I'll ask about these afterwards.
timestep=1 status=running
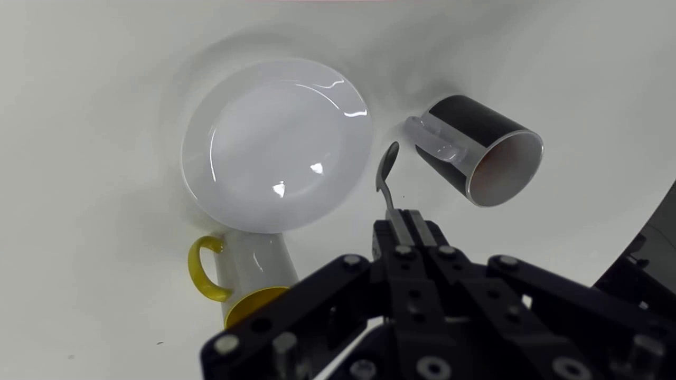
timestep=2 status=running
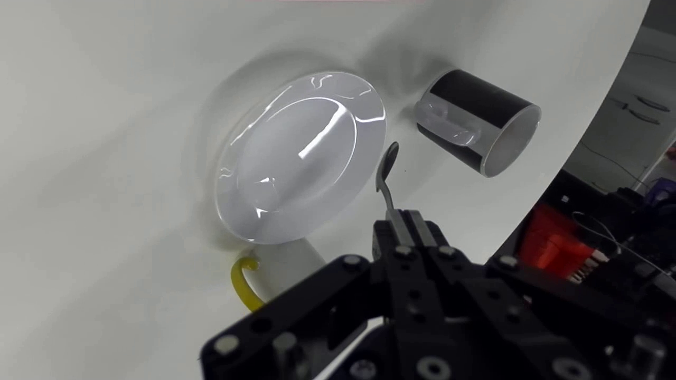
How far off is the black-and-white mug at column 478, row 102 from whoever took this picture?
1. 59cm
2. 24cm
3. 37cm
3
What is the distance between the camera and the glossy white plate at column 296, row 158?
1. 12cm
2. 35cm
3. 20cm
2
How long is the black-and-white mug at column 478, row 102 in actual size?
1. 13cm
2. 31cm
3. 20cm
1
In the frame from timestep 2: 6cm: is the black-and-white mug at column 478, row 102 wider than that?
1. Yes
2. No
1
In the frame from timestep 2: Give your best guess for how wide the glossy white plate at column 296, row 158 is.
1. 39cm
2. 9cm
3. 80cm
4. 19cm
4
